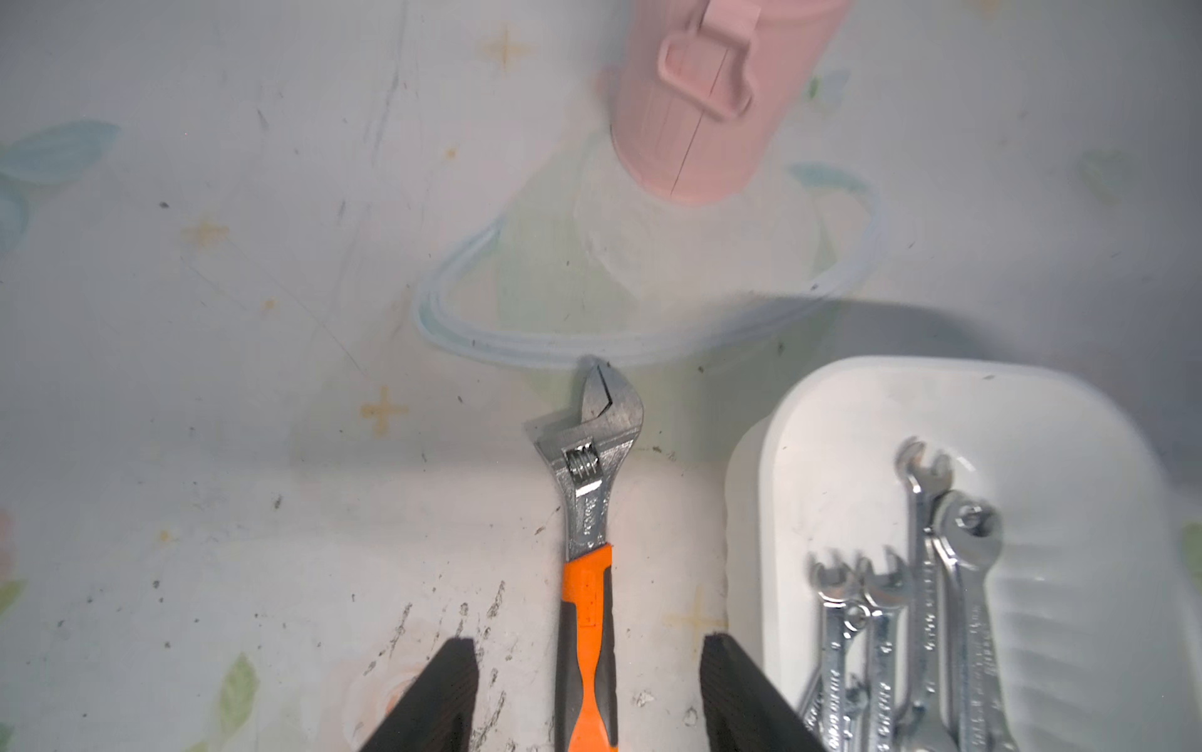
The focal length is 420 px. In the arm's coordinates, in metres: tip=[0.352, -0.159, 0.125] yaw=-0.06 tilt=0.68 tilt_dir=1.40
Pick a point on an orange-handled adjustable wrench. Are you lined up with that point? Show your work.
Orange-handled adjustable wrench: at (584, 618)
Spot straight below the gripper: (569, 561)
Error right in the picture ≈ 0.007 m
Error up in the picture ≈ -0.023 m
Picture right, in the arm's axes = (cos(yaw), sin(yaw)) = (cos(-0.06), sin(-0.06)) = (0.998, -0.060)
Picture up, in the arm's axes = (-sin(yaw), cos(yaw)) = (0.060, 0.998)
Move = error right × picture right + error up × picture up = 0.007 × (0.998, -0.060) + (-0.023) × (0.060, 0.998) = (0.006, -0.023) m
Goal = tip + move = (0.352, -0.159) + (0.006, -0.023) = (0.358, -0.182) m
Distance to move = √(0.006² + (-0.023)²) = 0.024 m
Lined up (within 0.02 m)? 0.024 ≥ 0.02, so no
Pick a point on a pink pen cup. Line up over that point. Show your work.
Pink pen cup: at (695, 98)
Spot straight below the gripper: (569, 561)
Error right in the picture ≈ 0.049 m
Error up in the picture ≈ 0.183 m
Picture right, in the arm's axes = (cos(yaw), sin(yaw)) = (cos(-0.06), sin(-0.06)) = (0.998, -0.060)
Picture up, in the arm's axes = (-sin(yaw), cos(yaw)) = (0.060, 0.998)
Move = error right × picture right + error up × picture up = 0.049 × (0.998, -0.060) + 0.183 × (0.060, 0.998) = (0.060, 0.180) m
Goal = tip + move = (0.352, -0.159) + (0.060, 0.180) = (0.412, 0.021) m
Distance to move = √(0.060² + 0.180²) = 0.190 m
Lined up before moving (within 0.02 m)? 0.190 ≥ 0.02, so no
